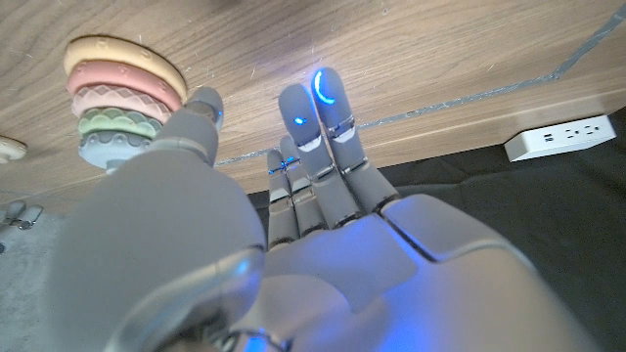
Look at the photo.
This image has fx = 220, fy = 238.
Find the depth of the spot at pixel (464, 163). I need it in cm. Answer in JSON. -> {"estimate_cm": 54.0}
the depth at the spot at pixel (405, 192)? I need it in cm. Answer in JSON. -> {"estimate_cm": 56.7}
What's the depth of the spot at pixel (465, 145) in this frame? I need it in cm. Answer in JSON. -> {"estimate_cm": 50.5}
